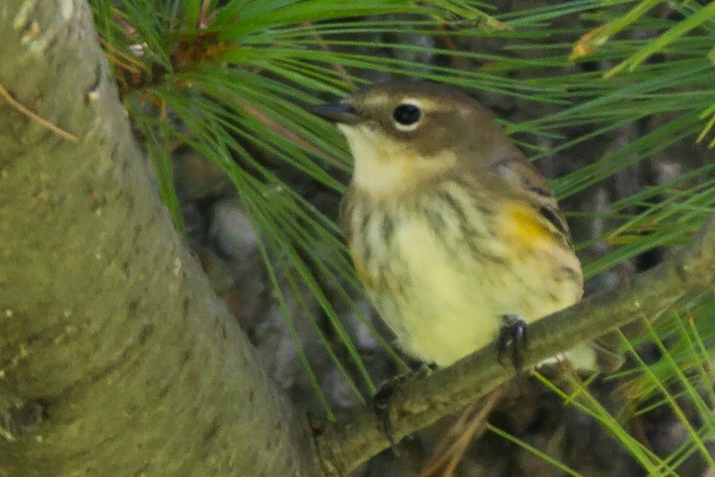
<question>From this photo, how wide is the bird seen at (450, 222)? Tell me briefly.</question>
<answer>Approximately 5.2 centimetres.</answer>
